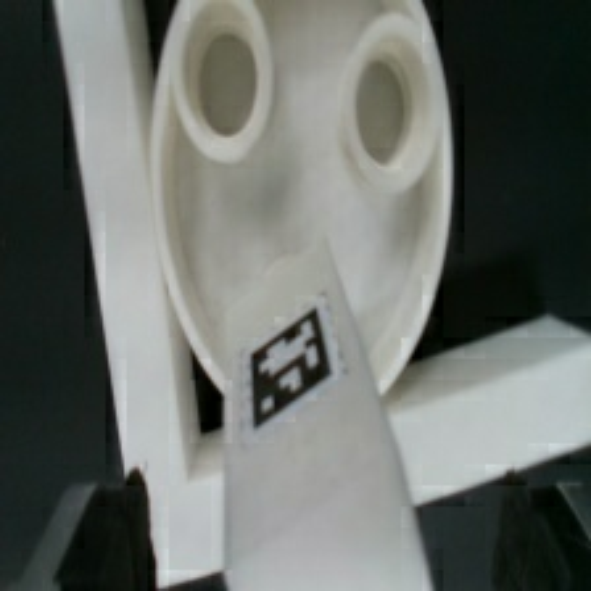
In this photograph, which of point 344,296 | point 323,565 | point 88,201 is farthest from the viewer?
point 88,201

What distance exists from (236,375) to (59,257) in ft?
0.306

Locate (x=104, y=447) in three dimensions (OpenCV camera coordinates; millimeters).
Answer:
(-79, 36, 169)

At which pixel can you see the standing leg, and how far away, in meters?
[317,463], 0.084 meters

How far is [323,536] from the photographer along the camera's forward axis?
7.8 centimetres

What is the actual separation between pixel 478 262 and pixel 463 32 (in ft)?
0.175

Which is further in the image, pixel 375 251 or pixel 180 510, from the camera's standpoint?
pixel 375 251

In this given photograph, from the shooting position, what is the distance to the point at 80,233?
16.2 centimetres

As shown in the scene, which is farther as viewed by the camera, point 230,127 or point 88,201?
point 230,127

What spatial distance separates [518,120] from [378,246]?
6.7 centimetres

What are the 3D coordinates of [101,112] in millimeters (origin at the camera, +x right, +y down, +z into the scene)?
(-63, -32, 134)

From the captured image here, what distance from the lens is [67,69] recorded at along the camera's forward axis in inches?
5.20

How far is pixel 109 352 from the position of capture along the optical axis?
0.456 ft

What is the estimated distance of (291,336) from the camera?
0.112 metres

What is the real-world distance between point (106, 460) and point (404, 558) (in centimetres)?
13.4

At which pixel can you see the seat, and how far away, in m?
[304,186], 0.161 m

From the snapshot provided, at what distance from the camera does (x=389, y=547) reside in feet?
0.259

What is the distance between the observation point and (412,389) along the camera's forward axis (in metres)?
0.159

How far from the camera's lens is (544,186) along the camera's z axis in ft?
0.576
